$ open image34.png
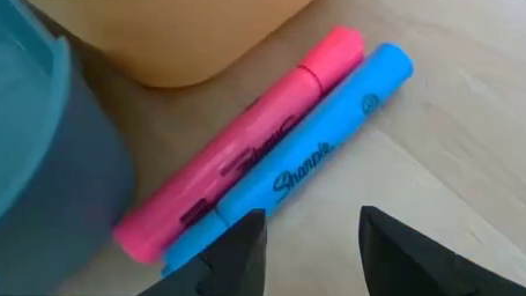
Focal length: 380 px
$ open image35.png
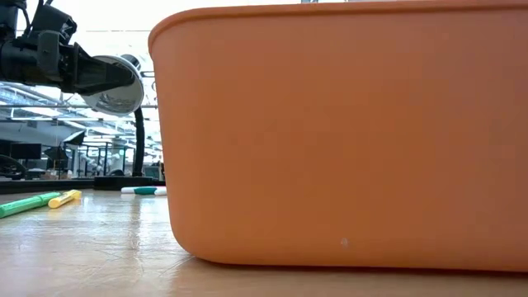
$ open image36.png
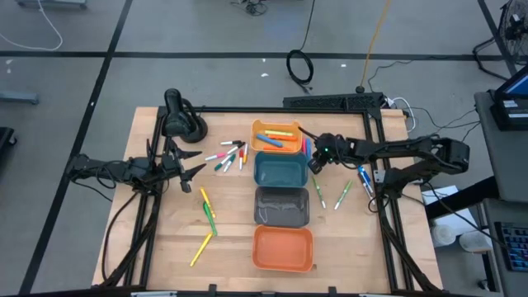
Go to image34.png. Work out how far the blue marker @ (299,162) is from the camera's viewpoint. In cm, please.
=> 13.9
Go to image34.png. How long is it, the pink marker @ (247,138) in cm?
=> 12.3
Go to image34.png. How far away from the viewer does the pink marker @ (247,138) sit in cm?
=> 14.5
